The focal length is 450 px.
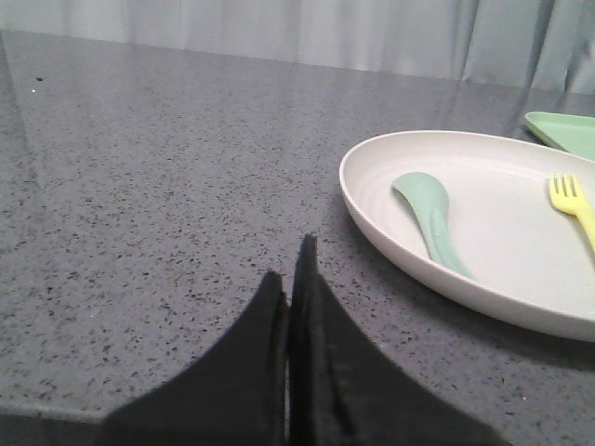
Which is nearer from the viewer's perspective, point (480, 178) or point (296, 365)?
point (296, 365)

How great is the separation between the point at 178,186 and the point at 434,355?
0.652ft

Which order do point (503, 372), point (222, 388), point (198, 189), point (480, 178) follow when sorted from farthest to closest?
point (480, 178)
point (198, 189)
point (503, 372)
point (222, 388)

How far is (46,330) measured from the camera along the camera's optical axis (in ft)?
0.62

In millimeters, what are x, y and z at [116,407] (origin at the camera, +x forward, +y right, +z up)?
(163, -64, -73)

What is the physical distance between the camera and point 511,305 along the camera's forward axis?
0.645ft

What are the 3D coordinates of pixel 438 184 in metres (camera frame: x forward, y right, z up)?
(0.312, 0.096, 0.012)

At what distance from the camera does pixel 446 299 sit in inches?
9.22

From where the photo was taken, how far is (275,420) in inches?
2.79

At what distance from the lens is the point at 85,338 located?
18.9 centimetres

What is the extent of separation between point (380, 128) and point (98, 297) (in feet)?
1.11

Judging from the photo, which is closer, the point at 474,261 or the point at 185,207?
the point at 474,261

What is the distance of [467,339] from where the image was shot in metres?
0.21

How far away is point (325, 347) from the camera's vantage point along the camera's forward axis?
0.08 m

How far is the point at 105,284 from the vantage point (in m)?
0.22

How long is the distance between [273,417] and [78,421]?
122mm

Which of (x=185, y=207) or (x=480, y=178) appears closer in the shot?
(x=185, y=207)

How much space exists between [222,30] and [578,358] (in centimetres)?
64.3

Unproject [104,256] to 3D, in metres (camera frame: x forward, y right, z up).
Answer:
(0.237, -0.100, -0.028)

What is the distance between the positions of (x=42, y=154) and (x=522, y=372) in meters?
0.33

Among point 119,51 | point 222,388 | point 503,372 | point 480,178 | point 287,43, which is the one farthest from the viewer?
point 287,43

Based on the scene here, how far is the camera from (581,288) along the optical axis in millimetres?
251

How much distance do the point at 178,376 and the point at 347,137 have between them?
38.7 cm
